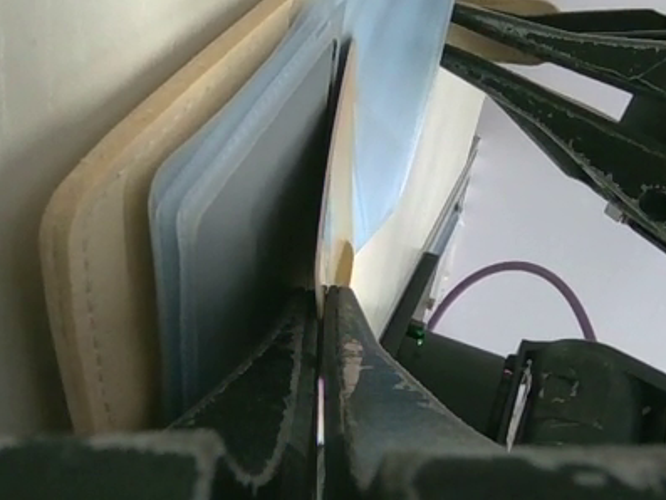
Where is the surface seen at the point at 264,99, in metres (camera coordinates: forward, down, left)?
(0.103, -0.022, 0.010)

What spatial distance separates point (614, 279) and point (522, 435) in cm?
36.5

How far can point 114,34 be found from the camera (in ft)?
0.238

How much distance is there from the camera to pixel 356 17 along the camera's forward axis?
0.136 meters

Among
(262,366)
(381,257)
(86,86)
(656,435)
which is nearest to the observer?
(86,86)

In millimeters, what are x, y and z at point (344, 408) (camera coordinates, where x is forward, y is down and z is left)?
(85, 18, -1)

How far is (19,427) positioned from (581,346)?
35.9 centimetres

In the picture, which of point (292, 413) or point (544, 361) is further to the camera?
point (544, 361)

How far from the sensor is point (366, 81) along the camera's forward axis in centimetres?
15.2

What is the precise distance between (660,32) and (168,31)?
166mm

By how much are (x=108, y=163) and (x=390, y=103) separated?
4.24 inches

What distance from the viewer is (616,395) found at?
1.242ft

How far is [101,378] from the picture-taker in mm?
83

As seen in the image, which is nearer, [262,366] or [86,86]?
[86,86]

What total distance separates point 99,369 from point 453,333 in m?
0.716

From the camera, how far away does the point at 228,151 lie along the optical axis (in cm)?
9.4

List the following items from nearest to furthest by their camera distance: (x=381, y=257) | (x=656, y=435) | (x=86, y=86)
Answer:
1. (x=86, y=86)
2. (x=381, y=257)
3. (x=656, y=435)

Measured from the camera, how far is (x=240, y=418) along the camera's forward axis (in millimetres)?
81

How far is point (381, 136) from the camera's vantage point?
174 millimetres

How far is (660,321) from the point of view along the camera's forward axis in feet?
2.277

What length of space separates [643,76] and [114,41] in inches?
5.96

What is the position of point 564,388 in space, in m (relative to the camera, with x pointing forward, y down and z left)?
(0.382, 0.072, -0.120)

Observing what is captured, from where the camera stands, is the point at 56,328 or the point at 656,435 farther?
the point at 656,435
